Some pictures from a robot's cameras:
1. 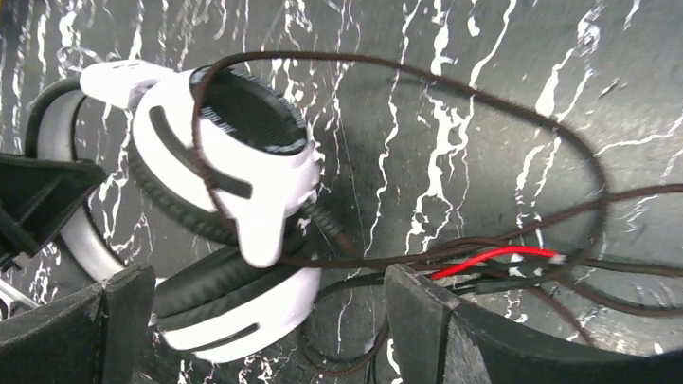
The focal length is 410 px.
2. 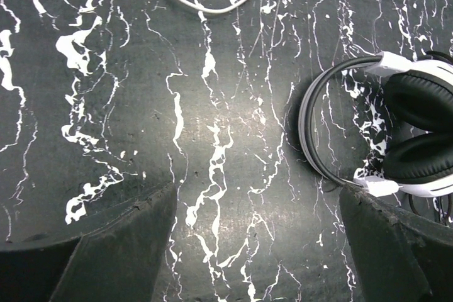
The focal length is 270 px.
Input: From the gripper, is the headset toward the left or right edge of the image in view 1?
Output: left
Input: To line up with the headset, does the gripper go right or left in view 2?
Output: right
